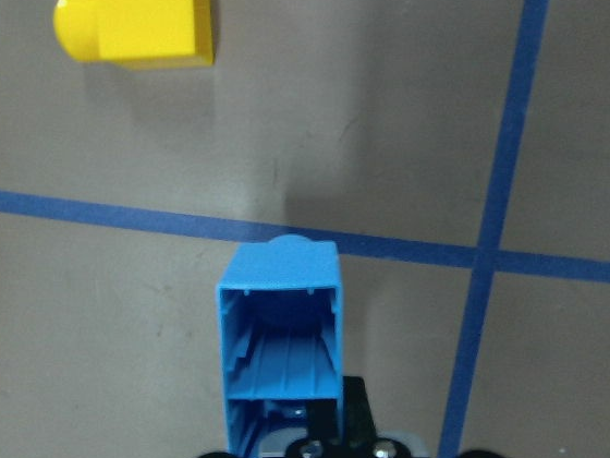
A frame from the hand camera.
Prompt: which of the point at 22,53 and the point at 233,424 does the camera see from farther away
Response: The point at 22,53

Prompt: What depth does the camera see the point at 460,440 at (mm)? Roughly is fine.
Response: About 244 mm

Prompt: What is the distance between the camera and the point at 504,167 (mm)? Roughly is fine.
Response: About 222 mm

Prompt: i need the depth for the point at 220,189
[mm] Roughly is fine.
Response: About 230 mm

Prompt: What's the depth to the point at 150,258 (mm)? Roughly is fine.
Response: About 238 mm

Prompt: Give me the range from the camera to the point at 470,426. [mm] Roughly is fine.
Response: About 243 mm

